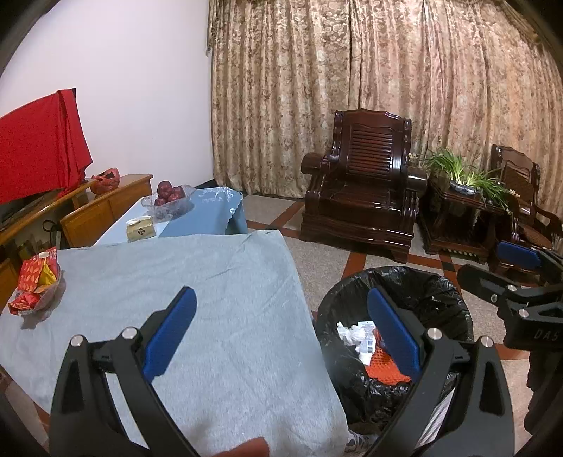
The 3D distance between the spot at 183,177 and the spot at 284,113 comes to 1.32 m.
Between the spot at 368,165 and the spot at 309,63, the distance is 1.22 m.
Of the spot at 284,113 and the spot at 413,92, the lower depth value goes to the spot at 413,92.
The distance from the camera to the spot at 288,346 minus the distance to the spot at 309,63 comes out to -1.35 m.
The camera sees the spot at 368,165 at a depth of 1.71 m.
